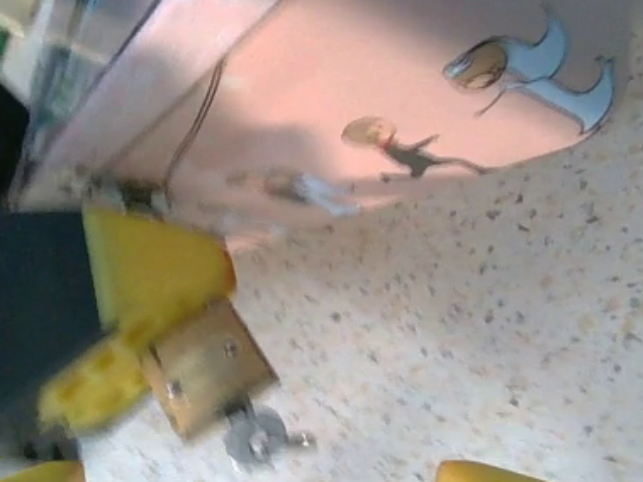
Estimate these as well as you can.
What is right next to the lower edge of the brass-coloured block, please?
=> A grey metal key
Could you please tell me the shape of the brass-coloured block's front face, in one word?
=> Square
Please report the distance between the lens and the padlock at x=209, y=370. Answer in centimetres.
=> 17 cm.
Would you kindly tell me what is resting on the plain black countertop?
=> The countertop is actually pale with small dark and tan specks, and a brass-coloured block and a pink item with drawings are on it.
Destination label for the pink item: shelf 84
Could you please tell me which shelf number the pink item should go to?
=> Shelf 84
